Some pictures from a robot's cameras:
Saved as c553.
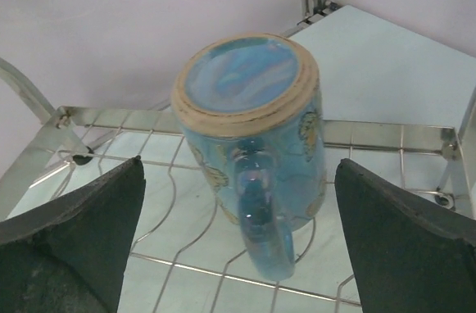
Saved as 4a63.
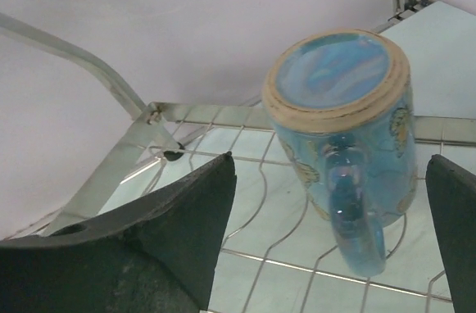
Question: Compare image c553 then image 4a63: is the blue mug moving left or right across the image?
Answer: right

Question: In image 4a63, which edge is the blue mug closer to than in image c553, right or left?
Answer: right

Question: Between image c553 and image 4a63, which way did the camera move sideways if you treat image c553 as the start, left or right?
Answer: left

